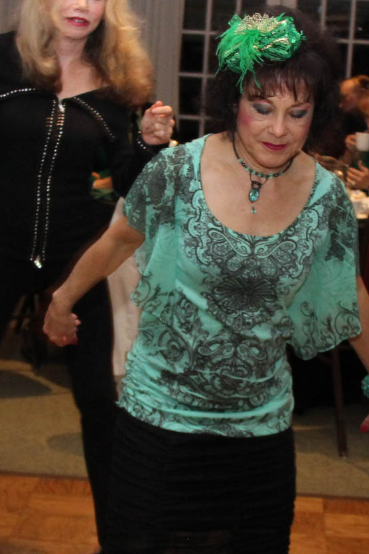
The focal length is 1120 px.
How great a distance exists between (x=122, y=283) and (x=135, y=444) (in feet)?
7.51

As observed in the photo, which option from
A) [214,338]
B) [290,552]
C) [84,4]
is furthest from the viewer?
[290,552]

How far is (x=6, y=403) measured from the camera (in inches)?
182

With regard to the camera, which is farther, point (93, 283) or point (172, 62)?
point (172, 62)

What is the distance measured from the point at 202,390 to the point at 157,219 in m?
0.31

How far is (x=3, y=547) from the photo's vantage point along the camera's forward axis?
3095 mm

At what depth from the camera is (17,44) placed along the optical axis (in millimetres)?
2647

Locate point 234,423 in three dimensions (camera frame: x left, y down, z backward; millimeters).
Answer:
(-88, 257, -1952)

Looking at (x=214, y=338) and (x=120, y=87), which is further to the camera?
(x=120, y=87)

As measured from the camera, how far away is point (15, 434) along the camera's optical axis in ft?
13.7

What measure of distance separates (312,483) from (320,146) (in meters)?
2.06

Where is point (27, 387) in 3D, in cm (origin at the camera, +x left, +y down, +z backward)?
(68, 48, -485)

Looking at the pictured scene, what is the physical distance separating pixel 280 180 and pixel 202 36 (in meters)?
8.27

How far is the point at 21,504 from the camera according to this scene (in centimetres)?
344

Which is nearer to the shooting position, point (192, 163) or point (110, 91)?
point (192, 163)

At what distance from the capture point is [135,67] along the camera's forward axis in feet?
8.90

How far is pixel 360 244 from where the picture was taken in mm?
4272

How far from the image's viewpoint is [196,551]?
2.02 metres

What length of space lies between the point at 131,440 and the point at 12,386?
2948 mm

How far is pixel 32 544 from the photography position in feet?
10.2

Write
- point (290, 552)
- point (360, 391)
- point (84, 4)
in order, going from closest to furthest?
point (84, 4) → point (290, 552) → point (360, 391)

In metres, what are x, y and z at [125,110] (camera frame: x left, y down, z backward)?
(0.14, -0.40, -2.74)

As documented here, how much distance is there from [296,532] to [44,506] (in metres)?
0.78
